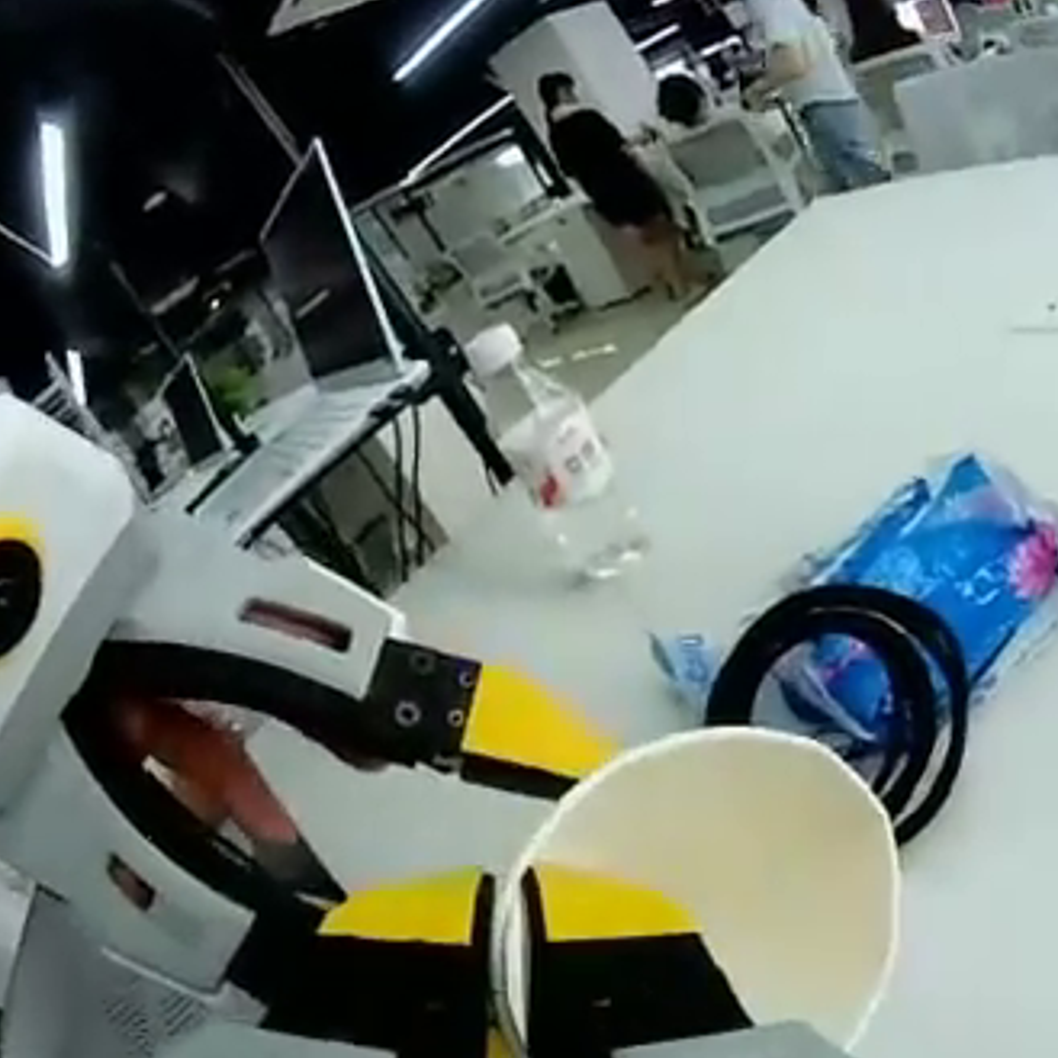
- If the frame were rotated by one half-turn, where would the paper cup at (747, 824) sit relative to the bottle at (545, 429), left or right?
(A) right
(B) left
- (B)
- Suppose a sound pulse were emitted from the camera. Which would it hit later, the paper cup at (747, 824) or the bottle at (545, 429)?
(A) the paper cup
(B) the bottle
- (B)
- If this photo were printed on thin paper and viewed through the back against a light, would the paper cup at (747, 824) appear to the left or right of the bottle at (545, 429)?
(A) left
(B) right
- (A)
